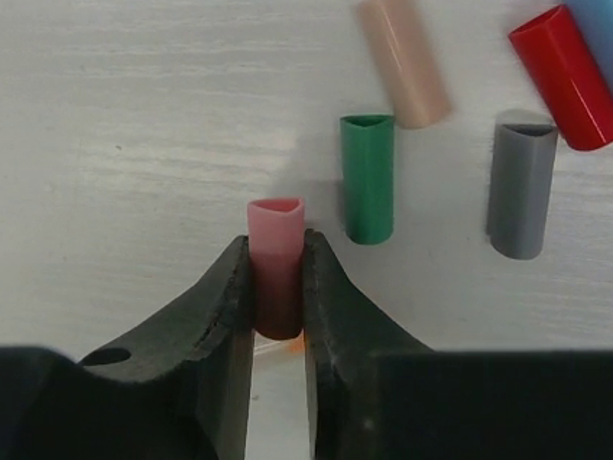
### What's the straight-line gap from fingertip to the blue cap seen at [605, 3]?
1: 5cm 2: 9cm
2

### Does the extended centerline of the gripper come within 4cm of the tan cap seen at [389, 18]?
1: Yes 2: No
2

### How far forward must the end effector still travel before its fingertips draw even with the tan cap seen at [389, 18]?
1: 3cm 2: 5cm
1

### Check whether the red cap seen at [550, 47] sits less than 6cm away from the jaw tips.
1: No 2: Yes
1

